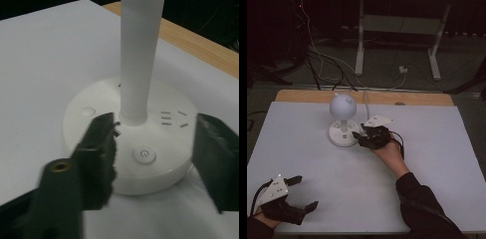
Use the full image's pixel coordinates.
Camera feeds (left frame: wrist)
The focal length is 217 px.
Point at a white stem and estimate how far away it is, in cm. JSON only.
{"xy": [139, 60], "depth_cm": 13.2}
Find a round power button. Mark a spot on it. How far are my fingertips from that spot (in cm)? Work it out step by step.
Where the fingertips would meet: pixel (150, 136), depth: about 11.2 cm
Round power button: pixel (144, 153), depth: about 15.5 cm
Forward = object depth - fingertip depth = 15.5 - 11.2 = 4.3 cm
Right of the fingertips: about 0.0 cm
Down from the fingertips: about 1.6 cm
Straight-line distance = sqrt(forward^2 + right^2 + down^2) = sqrt(4.3^2 + 0.0^2 + 1.6^2) = 4.6 cm
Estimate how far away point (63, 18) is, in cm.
36.9
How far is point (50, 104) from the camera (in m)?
0.226
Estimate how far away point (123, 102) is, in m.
0.163
